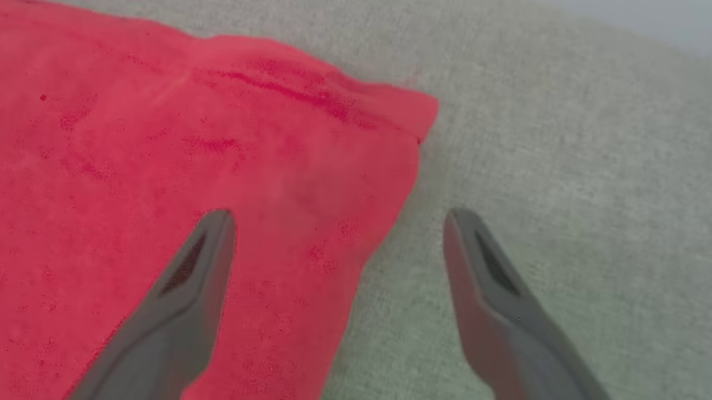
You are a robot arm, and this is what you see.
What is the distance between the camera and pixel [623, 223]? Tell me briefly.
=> Somewhere near 20.1 cm.
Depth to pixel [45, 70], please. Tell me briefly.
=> 20.2 cm or so.
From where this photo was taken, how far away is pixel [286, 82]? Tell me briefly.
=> 19.6 cm, roughly.
